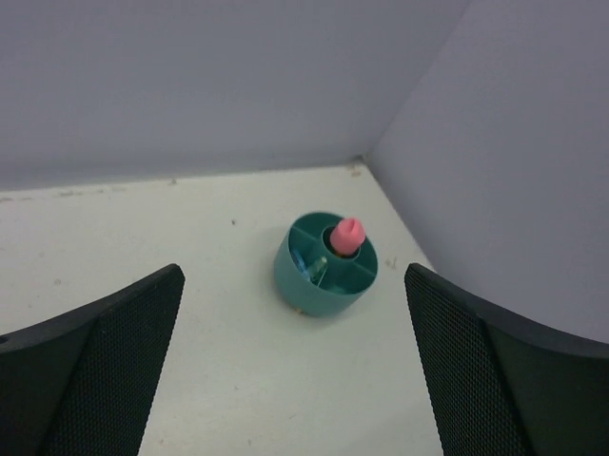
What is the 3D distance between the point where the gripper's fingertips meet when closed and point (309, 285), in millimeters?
364

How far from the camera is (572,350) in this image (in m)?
0.07

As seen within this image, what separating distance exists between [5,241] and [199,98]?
0.33m

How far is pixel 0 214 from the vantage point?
49.5 cm

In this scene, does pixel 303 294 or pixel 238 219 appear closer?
pixel 303 294

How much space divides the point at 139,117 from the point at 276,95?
0.733ft

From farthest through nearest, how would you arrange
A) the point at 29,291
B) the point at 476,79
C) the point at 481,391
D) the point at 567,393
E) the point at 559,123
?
the point at 476,79
the point at 559,123
the point at 29,291
the point at 481,391
the point at 567,393

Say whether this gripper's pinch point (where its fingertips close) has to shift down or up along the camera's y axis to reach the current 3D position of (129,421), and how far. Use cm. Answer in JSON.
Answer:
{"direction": "down", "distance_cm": 3.1}

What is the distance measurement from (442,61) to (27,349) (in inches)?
31.73

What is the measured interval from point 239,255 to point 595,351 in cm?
56.1

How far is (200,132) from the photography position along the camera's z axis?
62.8cm

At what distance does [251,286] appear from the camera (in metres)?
0.57

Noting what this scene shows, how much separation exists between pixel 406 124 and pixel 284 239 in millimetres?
446

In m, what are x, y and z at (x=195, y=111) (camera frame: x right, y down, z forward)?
(-0.184, -0.191, 0.590)

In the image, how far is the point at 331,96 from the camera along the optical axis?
69.5 centimetres

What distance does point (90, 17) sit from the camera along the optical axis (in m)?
0.42

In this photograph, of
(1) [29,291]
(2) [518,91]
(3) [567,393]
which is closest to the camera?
(3) [567,393]

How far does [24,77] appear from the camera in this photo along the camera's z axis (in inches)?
17.33

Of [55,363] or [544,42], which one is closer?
[55,363]

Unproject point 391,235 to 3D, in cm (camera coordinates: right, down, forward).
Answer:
(16.8, 0.9, 77.1)

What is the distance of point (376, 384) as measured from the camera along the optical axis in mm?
557

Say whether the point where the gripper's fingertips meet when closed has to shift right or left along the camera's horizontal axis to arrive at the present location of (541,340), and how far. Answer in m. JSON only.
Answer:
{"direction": "right", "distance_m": 0.055}

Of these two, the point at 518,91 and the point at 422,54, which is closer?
the point at 518,91

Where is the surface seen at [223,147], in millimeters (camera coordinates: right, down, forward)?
(-161, -153, 681)

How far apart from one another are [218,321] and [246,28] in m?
0.41

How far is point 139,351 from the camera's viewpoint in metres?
0.11

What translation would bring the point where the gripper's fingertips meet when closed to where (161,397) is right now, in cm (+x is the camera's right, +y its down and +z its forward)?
(-17.0, 17.5, 29.1)
